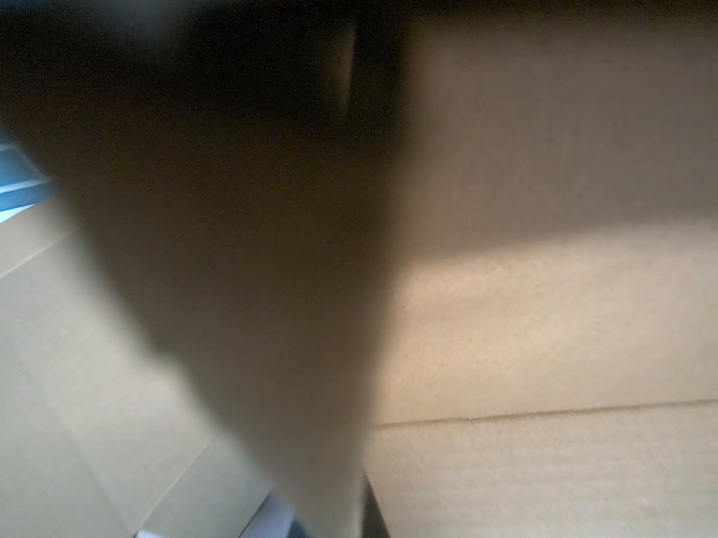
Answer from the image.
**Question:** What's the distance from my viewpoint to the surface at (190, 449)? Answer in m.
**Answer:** 0.147 m

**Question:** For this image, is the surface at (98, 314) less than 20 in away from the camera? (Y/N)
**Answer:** Y

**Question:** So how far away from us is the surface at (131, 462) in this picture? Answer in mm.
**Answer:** 143 mm

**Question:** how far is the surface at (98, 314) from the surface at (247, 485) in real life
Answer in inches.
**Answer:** 6.9 in

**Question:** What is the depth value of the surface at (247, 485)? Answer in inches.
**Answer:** 5.3 in

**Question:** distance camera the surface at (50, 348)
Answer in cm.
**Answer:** 19.4 cm

